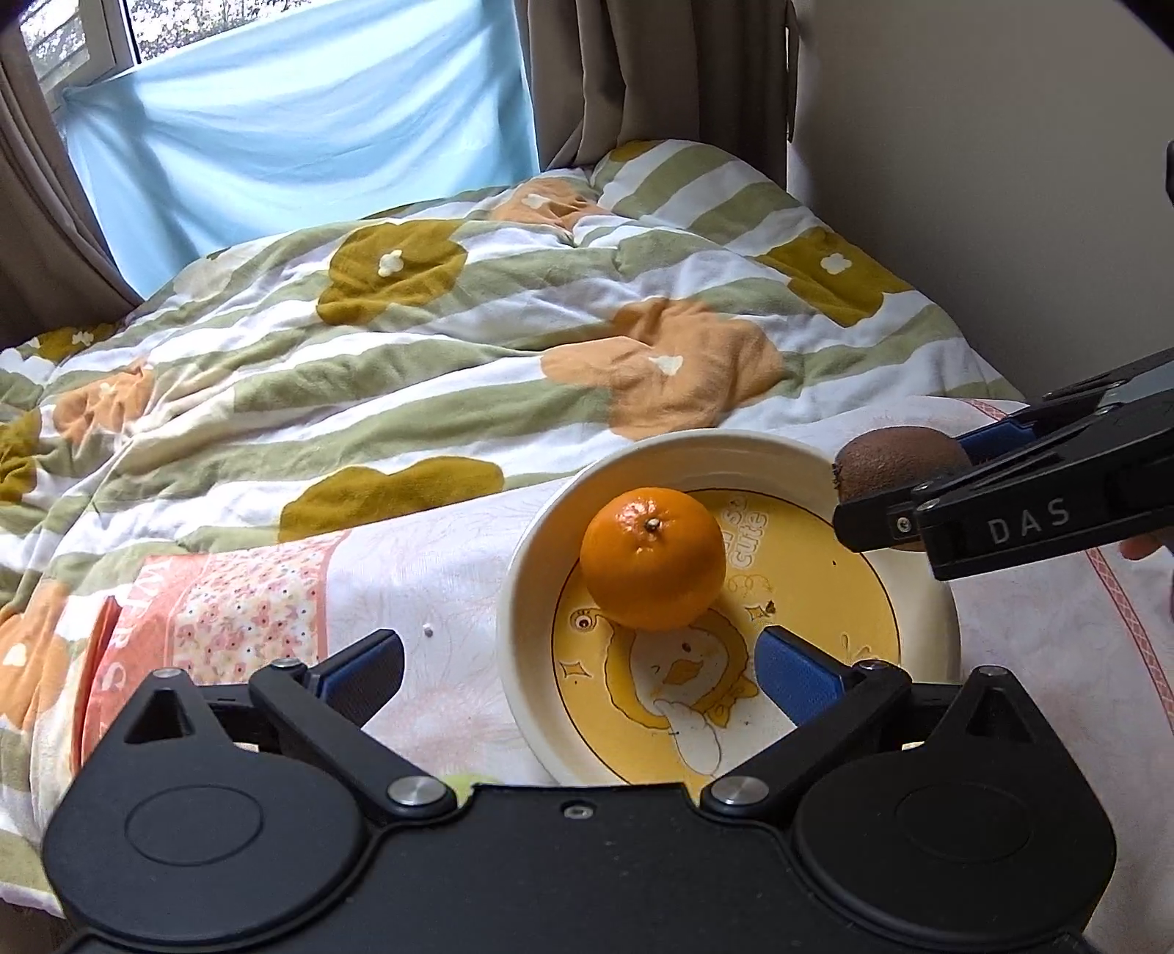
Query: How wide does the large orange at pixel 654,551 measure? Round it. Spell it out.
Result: Two inches.
